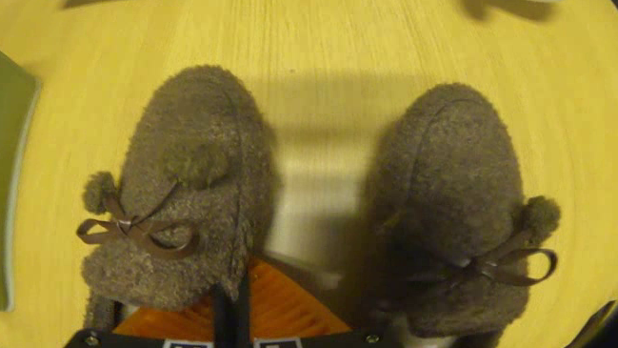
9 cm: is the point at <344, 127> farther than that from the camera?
yep

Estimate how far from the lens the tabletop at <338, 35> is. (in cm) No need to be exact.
The camera is 21 cm from the tabletop at <338, 35>.

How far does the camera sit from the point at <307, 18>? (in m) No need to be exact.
The depth is 0.21 m.

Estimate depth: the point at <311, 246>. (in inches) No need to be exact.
It's 7 in away.

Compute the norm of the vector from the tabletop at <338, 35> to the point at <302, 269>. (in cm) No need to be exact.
Straight line: 18 cm.

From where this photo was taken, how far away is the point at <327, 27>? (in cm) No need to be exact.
I'd estimate 21 cm.

